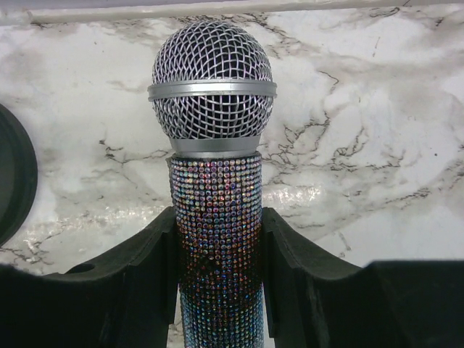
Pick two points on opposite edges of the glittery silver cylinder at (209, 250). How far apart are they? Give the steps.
Physical size ~ 2.4 cm
Edge pixels: (180, 251), (259, 250)
Apparent size = sqrt((259 - 180)**2 + (251 - 250)**2) = 79 px
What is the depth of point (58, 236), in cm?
17.7
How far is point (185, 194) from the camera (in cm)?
10.7
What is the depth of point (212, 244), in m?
0.105
